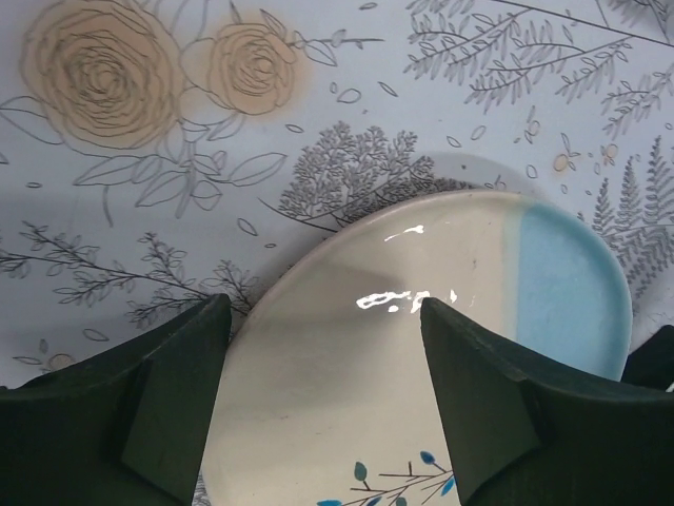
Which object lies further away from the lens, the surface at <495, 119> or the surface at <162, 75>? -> The surface at <495, 119>
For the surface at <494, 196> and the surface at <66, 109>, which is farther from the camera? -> The surface at <494, 196>
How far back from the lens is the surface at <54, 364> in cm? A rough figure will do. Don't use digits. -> Fourteen centimetres
